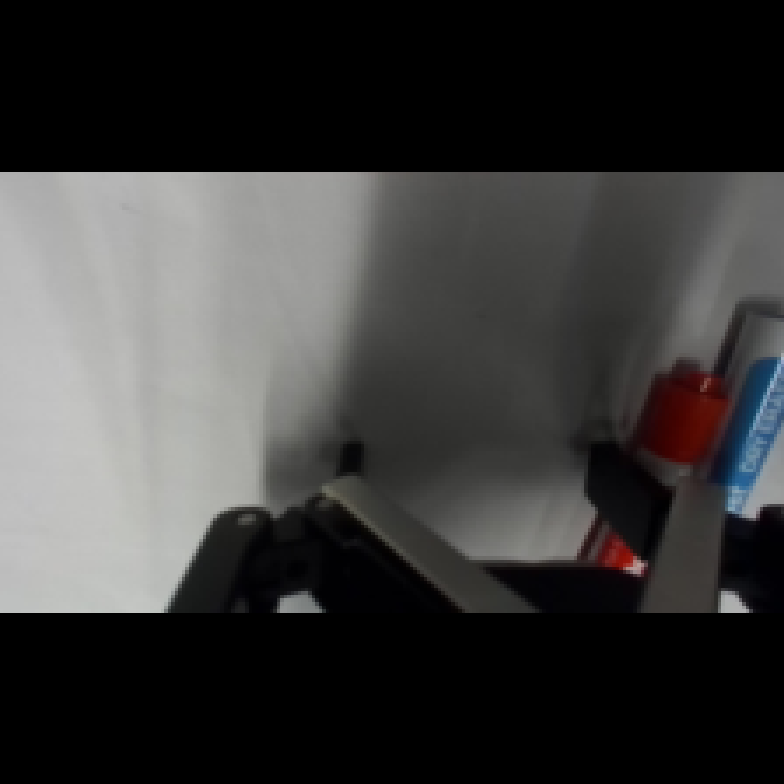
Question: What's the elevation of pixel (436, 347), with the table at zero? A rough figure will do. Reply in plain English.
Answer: It's 0 cm up.

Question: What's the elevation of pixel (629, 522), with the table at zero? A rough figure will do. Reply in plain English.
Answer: It's 3 cm up.

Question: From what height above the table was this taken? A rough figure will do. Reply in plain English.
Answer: The camera is at 13 cm.

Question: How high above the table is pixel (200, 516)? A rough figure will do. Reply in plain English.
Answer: It's 0 cm up.

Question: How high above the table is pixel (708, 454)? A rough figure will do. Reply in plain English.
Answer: Its height is 2 cm.

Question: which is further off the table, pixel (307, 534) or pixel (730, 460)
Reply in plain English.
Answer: It's pixel (307, 534).

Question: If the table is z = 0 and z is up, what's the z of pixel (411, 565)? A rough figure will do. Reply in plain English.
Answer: It's 7 cm up.

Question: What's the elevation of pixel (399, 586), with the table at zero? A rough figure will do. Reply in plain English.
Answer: Its height is 7 cm.

